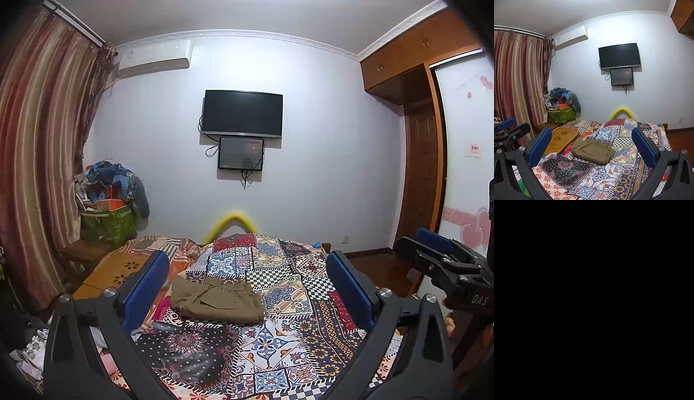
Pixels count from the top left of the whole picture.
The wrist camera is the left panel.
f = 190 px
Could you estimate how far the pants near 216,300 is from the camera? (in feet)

1.8 ft

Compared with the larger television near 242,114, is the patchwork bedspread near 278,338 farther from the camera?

no

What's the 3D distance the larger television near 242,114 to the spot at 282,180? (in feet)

2.4 ft

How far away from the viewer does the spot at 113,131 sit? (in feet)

5.1 ft

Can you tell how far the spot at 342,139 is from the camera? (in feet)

5.8 ft

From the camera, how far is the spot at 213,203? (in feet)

5.8 ft

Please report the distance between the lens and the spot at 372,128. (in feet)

5.8 ft

